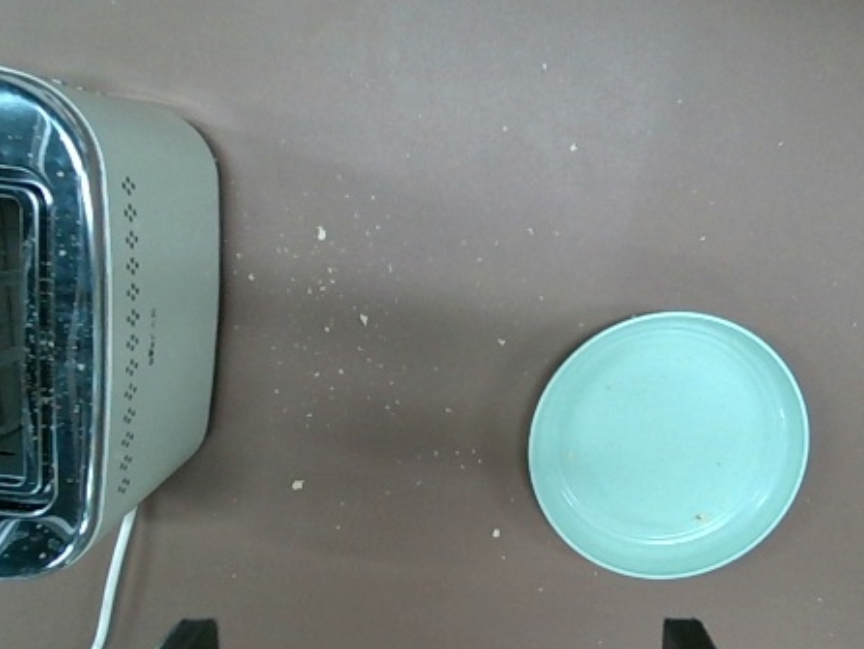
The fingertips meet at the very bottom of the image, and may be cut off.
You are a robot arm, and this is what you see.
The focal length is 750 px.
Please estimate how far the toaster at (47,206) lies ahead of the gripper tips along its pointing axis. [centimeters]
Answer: 17.6 centimeters
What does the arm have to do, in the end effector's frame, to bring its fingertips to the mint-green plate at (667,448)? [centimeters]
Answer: Right 13.8 centimeters / down 4.2 centimeters / forward 37.9 centimeters
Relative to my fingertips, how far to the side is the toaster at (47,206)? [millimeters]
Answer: Left 187 millimeters
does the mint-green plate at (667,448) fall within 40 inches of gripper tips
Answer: Yes
